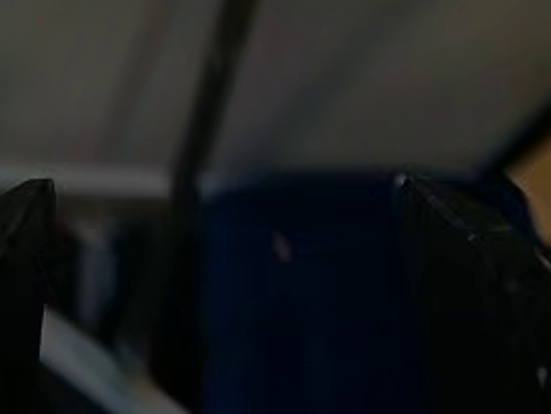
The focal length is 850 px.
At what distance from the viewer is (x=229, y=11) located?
32.2 cm

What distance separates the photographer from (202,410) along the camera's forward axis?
68.6 cm

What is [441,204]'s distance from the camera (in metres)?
0.10

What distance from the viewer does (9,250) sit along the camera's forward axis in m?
0.09

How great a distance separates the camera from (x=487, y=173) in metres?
0.72

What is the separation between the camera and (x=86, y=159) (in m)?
0.66

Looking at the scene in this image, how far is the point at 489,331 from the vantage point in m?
0.09

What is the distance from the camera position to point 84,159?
0.66m

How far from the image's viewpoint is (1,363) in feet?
0.26
